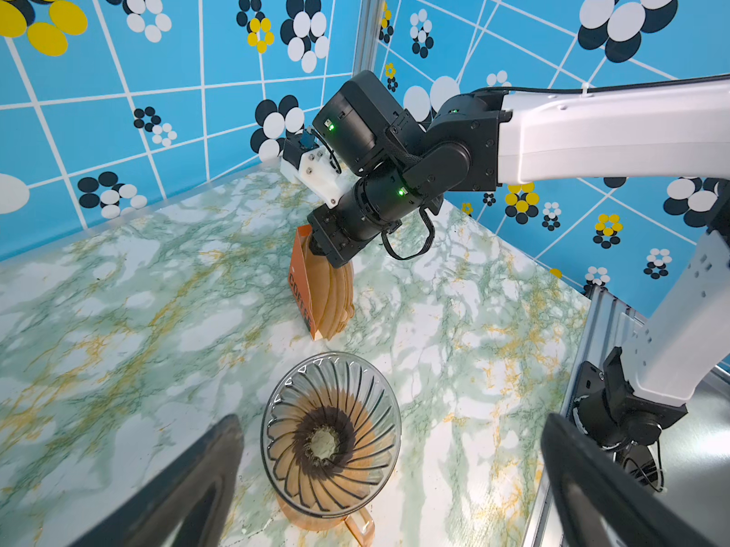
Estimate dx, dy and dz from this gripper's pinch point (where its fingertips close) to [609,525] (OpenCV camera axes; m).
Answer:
(0.046, 0.007, -0.030)

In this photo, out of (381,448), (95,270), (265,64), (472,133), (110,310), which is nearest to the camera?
(472,133)

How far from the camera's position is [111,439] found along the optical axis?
0.365 meters

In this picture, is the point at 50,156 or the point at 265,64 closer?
the point at 50,156

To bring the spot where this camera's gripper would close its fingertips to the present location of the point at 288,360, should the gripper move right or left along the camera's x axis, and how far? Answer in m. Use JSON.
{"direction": "left", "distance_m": 0.111}

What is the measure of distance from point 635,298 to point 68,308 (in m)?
0.975

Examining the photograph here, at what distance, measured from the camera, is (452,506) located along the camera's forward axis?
37.5 cm

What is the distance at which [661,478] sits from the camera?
1.364ft

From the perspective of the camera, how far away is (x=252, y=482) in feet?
1.187

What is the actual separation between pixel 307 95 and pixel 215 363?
22.46 inches

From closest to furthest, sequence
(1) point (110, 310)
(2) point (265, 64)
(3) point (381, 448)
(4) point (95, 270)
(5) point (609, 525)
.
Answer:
(5) point (609, 525) → (3) point (381, 448) → (1) point (110, 310) → (4) point (95, 270) → (2) point (265, 64)

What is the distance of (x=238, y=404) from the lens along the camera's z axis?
0.404 m

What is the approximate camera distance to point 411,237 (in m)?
0.633

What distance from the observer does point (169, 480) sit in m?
0.073

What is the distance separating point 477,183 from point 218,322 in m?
0.393

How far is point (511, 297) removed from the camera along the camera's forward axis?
1.915 feet

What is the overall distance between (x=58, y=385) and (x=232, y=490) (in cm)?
42.0

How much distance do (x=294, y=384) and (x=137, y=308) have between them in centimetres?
31.1

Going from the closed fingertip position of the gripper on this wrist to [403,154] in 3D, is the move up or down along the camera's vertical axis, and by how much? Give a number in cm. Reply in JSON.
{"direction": "up", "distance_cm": 14.1}

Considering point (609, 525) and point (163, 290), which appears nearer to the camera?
point (609, 525)

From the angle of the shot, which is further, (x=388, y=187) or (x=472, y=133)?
(x=388, y=187)

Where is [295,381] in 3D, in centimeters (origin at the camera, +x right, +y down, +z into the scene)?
(-5.7, 8.5, 27.4)

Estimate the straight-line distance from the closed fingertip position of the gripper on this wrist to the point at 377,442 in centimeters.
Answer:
20.2

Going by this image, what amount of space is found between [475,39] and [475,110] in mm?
494

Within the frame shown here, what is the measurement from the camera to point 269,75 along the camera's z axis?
0.608 m

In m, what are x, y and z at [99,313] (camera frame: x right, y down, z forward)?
(-0.347, 0.047, 0.440)

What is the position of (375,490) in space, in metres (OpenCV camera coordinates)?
(0.009, 0.147, 0.233)
